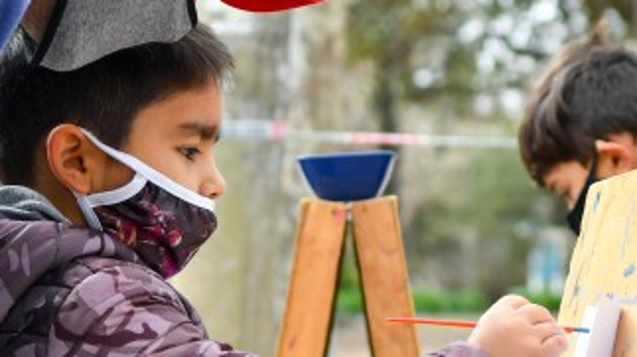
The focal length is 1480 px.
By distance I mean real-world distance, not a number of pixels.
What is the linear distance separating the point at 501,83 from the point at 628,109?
19.3m

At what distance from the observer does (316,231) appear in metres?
3.31

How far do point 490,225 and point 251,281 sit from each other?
2690 cm

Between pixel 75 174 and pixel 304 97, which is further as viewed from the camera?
pixel 304 97

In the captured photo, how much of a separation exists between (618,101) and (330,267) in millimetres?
734

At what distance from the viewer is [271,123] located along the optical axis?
5.33 m

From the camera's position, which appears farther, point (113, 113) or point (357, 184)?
point (357, 184)

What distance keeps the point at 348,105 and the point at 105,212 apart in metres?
19.6

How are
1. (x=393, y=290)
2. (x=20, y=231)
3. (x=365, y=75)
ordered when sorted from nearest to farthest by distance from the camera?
(x=20, y=231)
(x=393, y=290)
(x=365, y=75)

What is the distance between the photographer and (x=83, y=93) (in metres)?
1.99

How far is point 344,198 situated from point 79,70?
138 centimetres

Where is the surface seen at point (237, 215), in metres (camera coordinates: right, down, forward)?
(-0.28, 0.13, 5.13)

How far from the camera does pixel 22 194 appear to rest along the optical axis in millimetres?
1973

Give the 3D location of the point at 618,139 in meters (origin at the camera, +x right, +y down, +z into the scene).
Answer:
(0.62, -0.08, 3.05)

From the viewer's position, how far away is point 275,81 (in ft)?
17.7

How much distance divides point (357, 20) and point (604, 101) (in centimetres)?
1669

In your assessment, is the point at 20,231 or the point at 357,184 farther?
the point at 357,184

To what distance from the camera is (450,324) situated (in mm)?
1836

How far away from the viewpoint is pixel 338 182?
3267mm

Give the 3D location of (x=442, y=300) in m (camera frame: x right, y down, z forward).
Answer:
(1.69, 1.66, 20.15)

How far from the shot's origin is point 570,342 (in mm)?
2021

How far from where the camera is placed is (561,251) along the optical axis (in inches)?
1151

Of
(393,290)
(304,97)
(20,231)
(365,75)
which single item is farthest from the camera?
(365,75)
